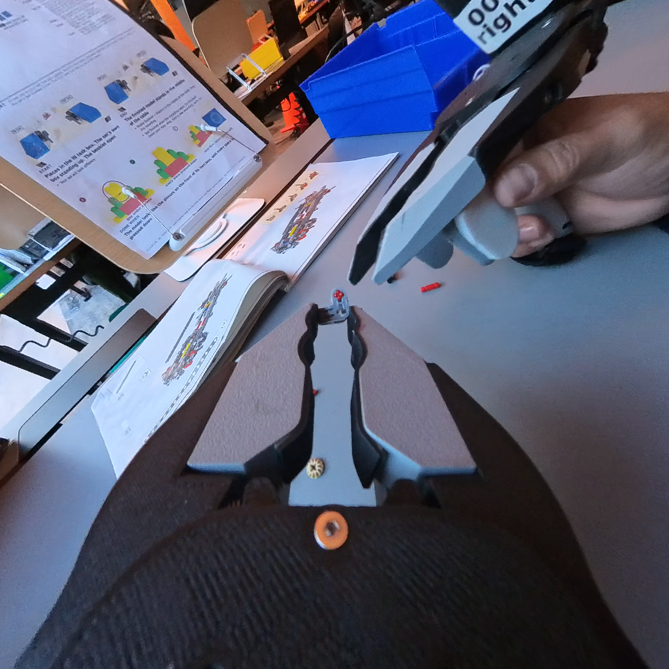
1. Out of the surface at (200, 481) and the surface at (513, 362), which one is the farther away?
The surface at (513, 362) sits farther back.
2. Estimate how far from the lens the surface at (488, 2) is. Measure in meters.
The depth is 0.146 m.
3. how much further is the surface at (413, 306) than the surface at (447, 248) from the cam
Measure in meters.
0.052 m farther.
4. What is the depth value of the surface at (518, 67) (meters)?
Roughly 0.128 m from the viewpoint.
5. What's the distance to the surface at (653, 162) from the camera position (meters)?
The camera is 0.141 m from the surface at (653, 162).
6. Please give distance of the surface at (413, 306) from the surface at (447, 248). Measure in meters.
I'd say 0.063 m.
